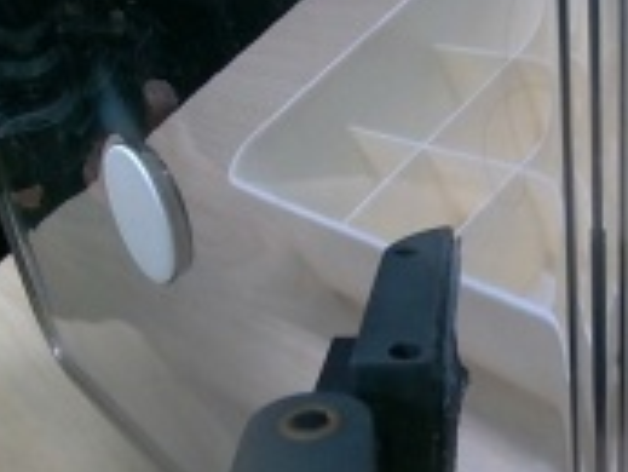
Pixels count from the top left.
Of the spot at [41, 270] and the spot at [615, 27], the camera is farther from the spot at [41, 270].
Measured from the camera, the farther of the spot at [441, 452] and the spot at [27, 408] is the spot at [27, 408].
The straight-line distance between the spot at [626, 9] and the spot at [27, 408] is 44.3 cm.
The distance from the camera to the spot at [85, 19] is 23.6 cm.
The distance between the lens and the spot at [597, 176] is 7.3 cm.
The spot at [626, 9] lies at roughly 6.8 cm from the camera.
From the spot at [597, 176] to the spot at [41, 270] it is 31.3 cm.
